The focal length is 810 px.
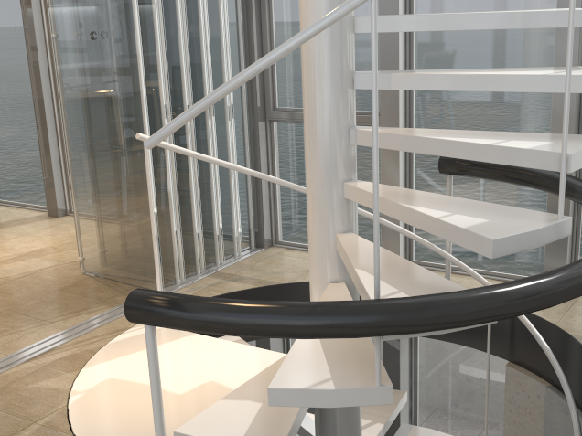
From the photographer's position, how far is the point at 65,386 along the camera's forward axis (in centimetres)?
329

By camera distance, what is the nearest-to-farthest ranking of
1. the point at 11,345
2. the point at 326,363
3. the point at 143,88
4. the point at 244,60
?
1. the point at 326,363
2. the point at 11,345
3. the point at 143,88
4. the point at 244,60

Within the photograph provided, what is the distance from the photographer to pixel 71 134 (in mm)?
4444

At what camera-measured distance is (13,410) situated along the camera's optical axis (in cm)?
310

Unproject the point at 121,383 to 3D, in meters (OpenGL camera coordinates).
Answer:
(-0.69, -0.67, -3.29)

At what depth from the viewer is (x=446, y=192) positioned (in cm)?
436

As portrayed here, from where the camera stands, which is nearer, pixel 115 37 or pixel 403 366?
pixel 115 37

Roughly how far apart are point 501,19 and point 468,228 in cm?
94

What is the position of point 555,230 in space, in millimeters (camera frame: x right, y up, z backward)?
(792, -38, -2410)

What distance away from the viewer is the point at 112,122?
4217 millimetres

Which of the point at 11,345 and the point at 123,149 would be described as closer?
the point at 11,345

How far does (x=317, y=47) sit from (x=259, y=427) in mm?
1350

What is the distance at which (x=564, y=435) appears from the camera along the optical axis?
362 cm

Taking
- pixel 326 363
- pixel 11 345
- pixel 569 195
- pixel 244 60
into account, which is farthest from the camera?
pixel 244 60

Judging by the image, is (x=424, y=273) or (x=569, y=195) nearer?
(x=424, y=273)

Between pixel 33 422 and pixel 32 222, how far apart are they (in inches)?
121

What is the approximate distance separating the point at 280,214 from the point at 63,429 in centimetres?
233

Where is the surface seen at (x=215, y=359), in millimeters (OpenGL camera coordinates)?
(-322, -607, -3468)

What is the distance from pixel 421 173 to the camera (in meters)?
4.42

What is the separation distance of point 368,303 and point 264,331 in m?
0.28

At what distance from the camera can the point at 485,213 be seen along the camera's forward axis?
2.54 metres

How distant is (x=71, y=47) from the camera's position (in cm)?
428

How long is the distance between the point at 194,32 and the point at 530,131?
6.00ft
